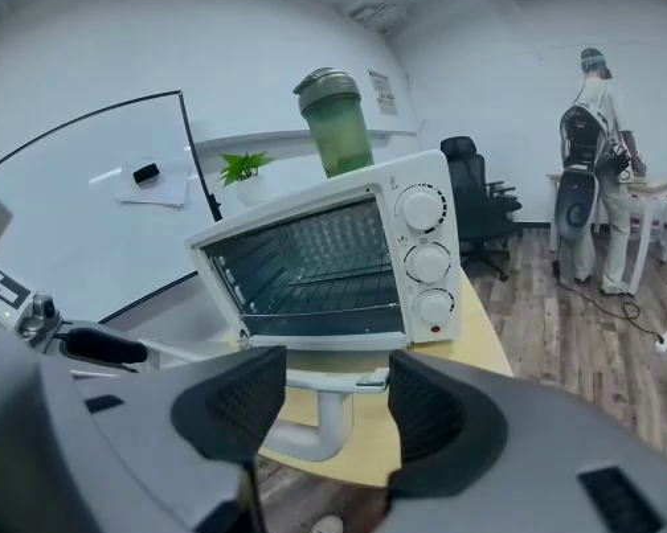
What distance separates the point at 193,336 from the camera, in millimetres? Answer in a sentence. Looking through the camera, the point at 193,336 is about 1085 mm away.
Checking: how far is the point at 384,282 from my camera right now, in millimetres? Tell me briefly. The point at 384,282 is at a depth of 460 mm.
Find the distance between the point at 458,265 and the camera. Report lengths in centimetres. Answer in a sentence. The z-distance from the camera to the point at 458,265 is 20.8 cm.
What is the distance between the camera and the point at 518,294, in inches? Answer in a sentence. From the viewpoint of this photo, the point at 518,294 is 47.4 in away.
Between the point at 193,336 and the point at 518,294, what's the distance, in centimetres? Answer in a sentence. The actual distance between the point at 193,336 and the point at 518,294 is close to 230.9 cm.
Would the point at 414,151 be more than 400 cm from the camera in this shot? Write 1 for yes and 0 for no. 0
